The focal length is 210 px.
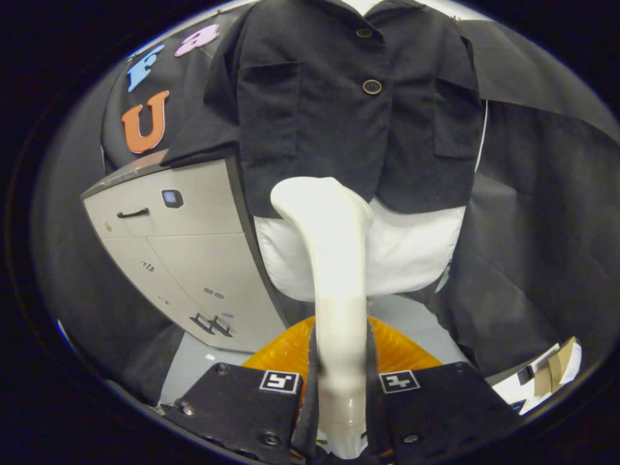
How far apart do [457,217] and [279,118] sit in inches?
12.64

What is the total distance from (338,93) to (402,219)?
0.730 ft

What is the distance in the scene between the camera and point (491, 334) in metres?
0.600

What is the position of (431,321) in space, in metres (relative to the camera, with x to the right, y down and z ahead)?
(0.835, 0.735, 1.160)

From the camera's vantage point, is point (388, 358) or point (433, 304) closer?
point (388, 358)

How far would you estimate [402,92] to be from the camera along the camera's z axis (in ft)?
0.622

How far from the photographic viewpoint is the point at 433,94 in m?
0.184

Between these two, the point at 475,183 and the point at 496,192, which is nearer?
the point at 496,192

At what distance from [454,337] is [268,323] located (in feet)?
3.822

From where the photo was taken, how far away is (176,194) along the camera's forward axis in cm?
29.5

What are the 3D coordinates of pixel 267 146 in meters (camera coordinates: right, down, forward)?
(-0.054, -0.116, 0.224)

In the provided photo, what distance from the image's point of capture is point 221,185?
0.287 metres

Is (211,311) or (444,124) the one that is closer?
(444,124)

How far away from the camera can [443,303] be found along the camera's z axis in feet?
3.484

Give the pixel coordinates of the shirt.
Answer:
(345, 97)

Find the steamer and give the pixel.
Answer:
[332, 259]

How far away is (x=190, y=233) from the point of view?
34.6 cm

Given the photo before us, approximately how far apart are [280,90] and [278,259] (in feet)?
0.854

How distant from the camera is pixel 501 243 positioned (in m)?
0.587
